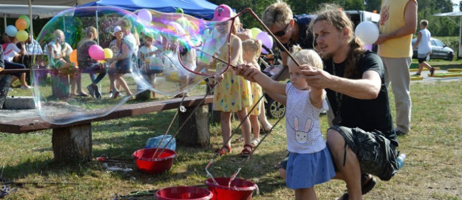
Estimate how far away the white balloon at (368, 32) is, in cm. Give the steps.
Endpoints: (354, 32), (379, 32)
Actual size ≈ 20.2 cm
Size in pixels = 379 - 354 = 25 px
Focal length ≈ 490 px
Distance = focal length × actual size / size in pixels = 490 × 20.2 / 25 = 395.9 cm
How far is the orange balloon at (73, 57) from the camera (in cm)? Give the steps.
Endpoints: (75, 49), (76, 65)
Actual size ≈ 11.4 cm
Size in pixels = √((76 - 75)² + (65 - 49)²) = 16 px
Distance = focal length × actual size / size in pixels = 490 × 11.4 / 16 = 349.1 cm
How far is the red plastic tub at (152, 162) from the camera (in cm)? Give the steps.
Endpoints: (132, 154), (176, 154)
Actual size ≈ 38.4 cm
Size in pixels = 176 - 132 = 44 px
Distance = focal length × actual size / size in pixels = 490 × 38.4 / 44 = 427.6 cm
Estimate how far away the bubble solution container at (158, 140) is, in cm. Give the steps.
Endpoints: (146, 141), (176, 144)
Actual size ≈ 30.3 cm
Size in pixels = √((176 - 146)² + (144 - 141)²) = 30 px
Distance = focal length × actual size / size in pixels = 490 × 30.3 / 30 = 494.9 cm
